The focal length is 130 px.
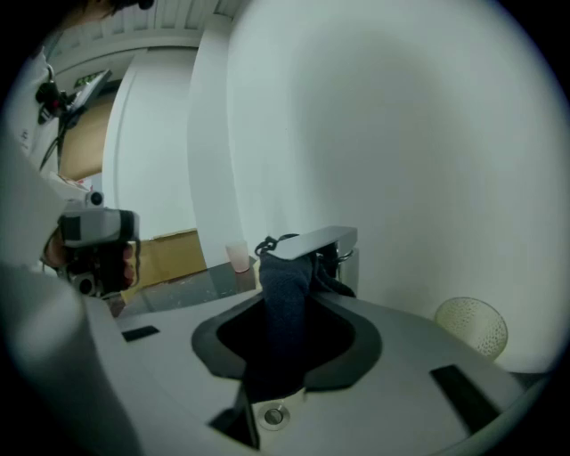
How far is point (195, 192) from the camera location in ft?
1.665

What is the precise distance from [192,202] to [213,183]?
0.400 feet

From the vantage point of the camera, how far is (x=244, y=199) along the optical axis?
533mm

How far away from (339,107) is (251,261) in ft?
1.873

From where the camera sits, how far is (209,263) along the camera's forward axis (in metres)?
0.554

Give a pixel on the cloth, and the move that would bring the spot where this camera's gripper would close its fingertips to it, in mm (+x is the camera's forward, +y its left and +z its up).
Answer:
(285, 272), offset (-20, -7, 22)

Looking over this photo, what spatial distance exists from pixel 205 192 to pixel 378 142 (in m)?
0.617

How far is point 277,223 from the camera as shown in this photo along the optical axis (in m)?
0.371

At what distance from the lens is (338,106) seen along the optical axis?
0.156 m

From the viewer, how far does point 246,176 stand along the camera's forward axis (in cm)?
48.1

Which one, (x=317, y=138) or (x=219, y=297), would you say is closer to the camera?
(x=317, y=138)

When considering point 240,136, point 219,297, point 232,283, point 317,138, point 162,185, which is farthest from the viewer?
point 162,185

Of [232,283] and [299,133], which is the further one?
[232,283]

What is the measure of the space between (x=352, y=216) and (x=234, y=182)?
562 millimetres

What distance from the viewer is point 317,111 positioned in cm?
18.8

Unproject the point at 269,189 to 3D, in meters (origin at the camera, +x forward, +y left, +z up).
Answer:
(0.367, 0.046, 0.102)

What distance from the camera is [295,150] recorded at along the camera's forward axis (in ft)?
0.836

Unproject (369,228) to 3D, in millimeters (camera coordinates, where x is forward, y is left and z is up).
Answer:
(172, -118, -4)

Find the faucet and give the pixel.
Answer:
[314, 240]
